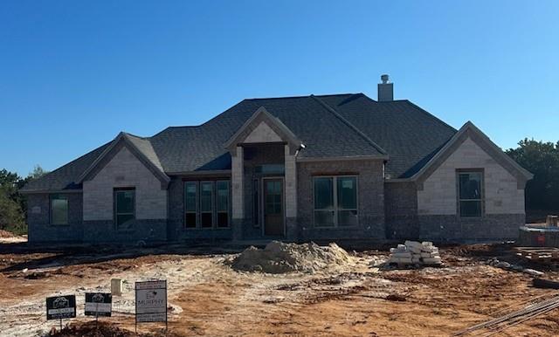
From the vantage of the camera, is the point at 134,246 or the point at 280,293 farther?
the point at 134,246

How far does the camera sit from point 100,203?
26.4 metres

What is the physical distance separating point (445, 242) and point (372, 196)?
3.54 m

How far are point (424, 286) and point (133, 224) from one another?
1654cm

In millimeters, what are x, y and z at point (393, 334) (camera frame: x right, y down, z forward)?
(1775, 2592, 8820)

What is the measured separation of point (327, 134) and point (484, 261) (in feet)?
35.5

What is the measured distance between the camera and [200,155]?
27.5 meters

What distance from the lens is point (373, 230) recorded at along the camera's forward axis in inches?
952

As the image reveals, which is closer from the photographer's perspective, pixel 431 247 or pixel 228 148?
pixel 431 247

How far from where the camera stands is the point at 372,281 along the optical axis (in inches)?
567

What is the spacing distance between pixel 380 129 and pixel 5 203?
3102 cm

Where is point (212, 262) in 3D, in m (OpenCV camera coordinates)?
(-2.13, 3.00, 18.06)

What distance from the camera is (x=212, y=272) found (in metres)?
16.1

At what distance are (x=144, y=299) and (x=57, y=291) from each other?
6046mm

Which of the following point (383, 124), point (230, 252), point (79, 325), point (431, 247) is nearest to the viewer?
point (79, 325)

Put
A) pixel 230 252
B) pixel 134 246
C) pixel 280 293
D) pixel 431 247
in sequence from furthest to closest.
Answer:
pixel 134 246 > pixel 230 252 > pixel 431 247 > pixel 280 293

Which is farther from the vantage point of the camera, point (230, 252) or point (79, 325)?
point (230, 252)

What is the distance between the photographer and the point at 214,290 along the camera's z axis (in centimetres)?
1347

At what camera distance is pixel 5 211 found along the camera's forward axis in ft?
145

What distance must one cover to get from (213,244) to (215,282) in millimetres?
9503

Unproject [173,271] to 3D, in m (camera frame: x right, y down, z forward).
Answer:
(-3.06, 2.98, 16.31)

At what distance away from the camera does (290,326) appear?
31.0 ft

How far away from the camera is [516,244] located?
21094mm
